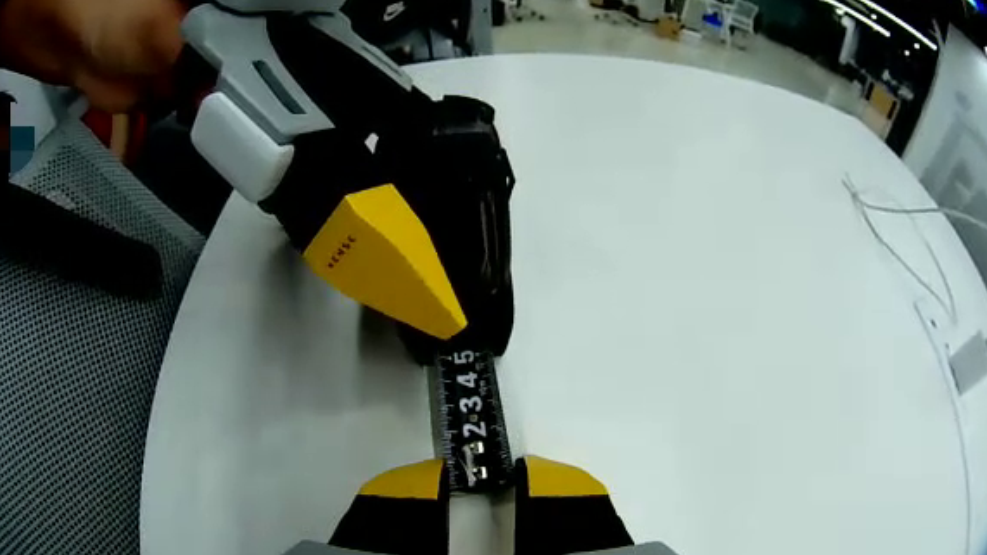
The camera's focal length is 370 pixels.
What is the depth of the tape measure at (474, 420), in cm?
12.9
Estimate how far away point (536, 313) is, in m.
0.166
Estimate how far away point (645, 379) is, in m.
0.143
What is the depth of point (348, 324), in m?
0.171
